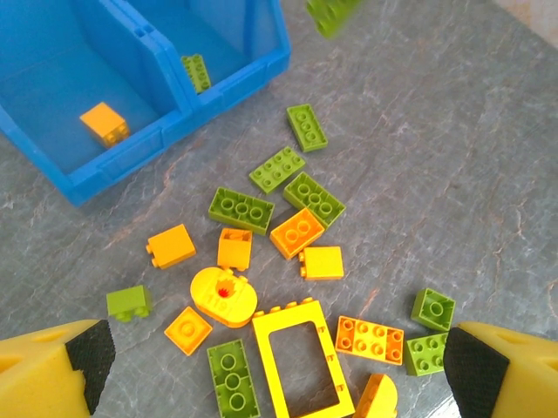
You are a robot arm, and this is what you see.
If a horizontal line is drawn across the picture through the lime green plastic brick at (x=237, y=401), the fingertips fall above it.
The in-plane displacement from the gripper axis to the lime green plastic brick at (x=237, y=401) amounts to 1.4 inches to the left and 7.9 inches down.
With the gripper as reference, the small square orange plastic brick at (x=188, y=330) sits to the left.
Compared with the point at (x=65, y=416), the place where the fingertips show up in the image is higher.
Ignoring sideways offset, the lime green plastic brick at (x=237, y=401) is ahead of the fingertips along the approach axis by 4.7 inches.
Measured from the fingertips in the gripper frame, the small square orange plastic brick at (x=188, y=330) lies 3.3 inches to the left, 6.6 inches down and 6.5 inches forward.
